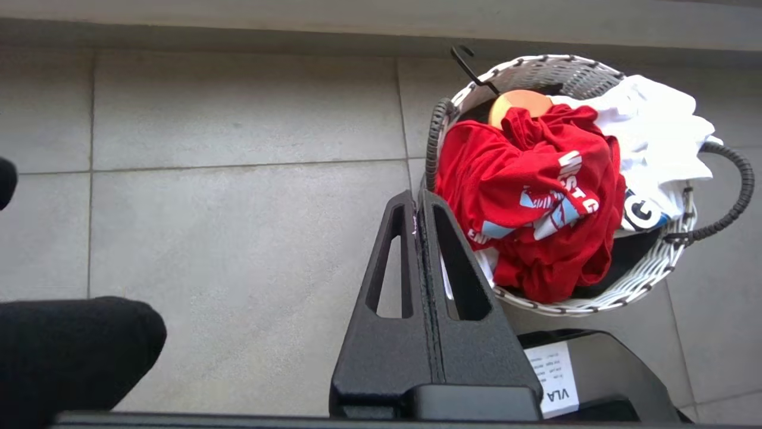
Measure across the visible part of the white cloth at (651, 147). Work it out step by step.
Real span ≈ 18.9 cm
Edge pixels: (617, 85), (684, 208)
Span in pixels = sqrt((684 - 617)^2 + (208 - 85)^2) = 140 px
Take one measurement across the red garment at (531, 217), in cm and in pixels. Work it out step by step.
Real span ≈ 23.1 cm
Edge pixels: (525, 109), (537, 300)
Span in pixels = sqrt((537 - 525)^2 + (300 - 109)^2) = 191 px
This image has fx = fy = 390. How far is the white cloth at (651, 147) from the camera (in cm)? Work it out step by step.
Distance from the camera = focal length * real span / span in pixels = 390 * 18.9 / 140 = 52.6 cm
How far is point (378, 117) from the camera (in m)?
0.825
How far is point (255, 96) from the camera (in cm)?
77.7
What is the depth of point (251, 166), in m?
0.752
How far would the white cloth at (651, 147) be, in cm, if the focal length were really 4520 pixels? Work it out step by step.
Distance from the camera = focal length * real span / span in pixels = 4520 * 18.9 / 140 = 610.2 cm
